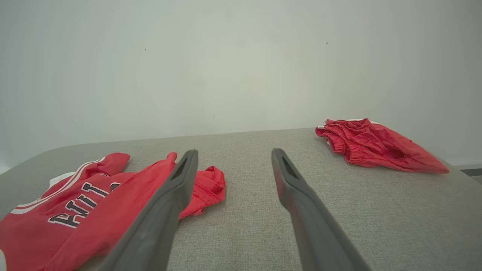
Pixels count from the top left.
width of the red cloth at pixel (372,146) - 2.4 inches
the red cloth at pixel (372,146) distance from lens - 11.8 inches
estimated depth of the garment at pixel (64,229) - 8.7 inches
